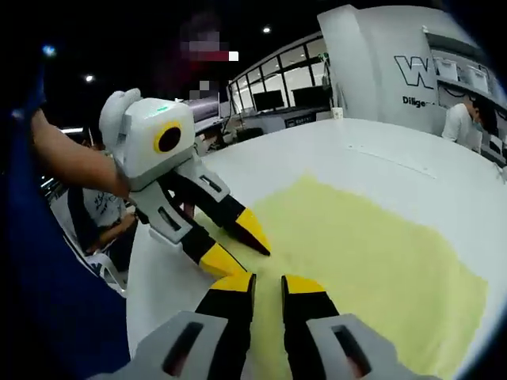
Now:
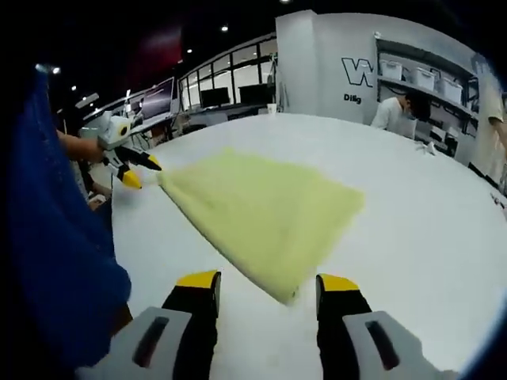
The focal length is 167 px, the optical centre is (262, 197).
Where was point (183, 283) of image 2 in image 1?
on the gripper
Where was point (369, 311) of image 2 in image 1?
on the gripper
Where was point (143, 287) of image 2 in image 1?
out of view
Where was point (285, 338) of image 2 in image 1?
out of view
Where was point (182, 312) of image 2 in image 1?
on the gripper
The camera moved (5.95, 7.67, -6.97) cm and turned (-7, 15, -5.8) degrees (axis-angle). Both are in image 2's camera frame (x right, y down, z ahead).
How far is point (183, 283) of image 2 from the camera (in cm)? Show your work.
Match in image 1: it moves with the camera, so can't triangulate
Depth by eye ≈ 8.1 cm
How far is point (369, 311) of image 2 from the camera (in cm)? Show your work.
Match in image 1: it moves with the camera, so can't triangulate
Depth by eye ≈ 5.1 cm
